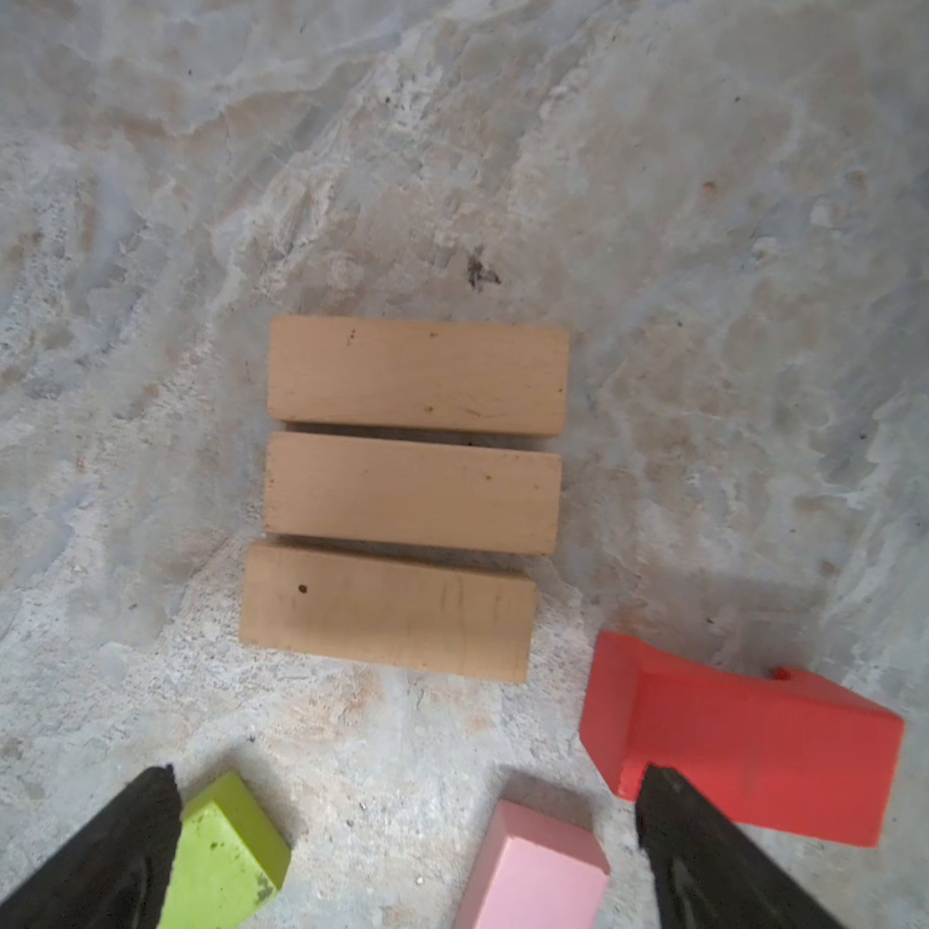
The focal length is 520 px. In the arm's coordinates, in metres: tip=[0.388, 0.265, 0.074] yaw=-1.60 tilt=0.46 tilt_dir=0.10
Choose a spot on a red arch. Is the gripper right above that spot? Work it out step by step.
Red arch: pixel (749, 748)
Spot straight below the gripper: (413, 682)
Error right in the picture: about 0.078 m
Error up in the picture: about -0.004 m
Picture right, in the arm's axes = (cos(yaw), sin(yaw)) = (cos(-1.60), sin(-1.60)) = (-0.029, -1.000)
Picture up, in the arm's axes = (-sin(yaw), cos(yaw)) = (1.000, -0.029)
Move = error right * picture right + error up * picture up = 0.078 * (-0.029, -1.000) + (-0.004) * (1.000, -0.029) = (-0.006, -0.078) m
Goal = tip + move = (0.388, 0.265) + (-0.006, -0.078) = (0.382, 0.187) m
Length of the move = sqrt((-0.006)^2 + (-0.078)^2) = 0.078 m
Lined up (within 0.02 m)? 0.078 >= 0.02, so no
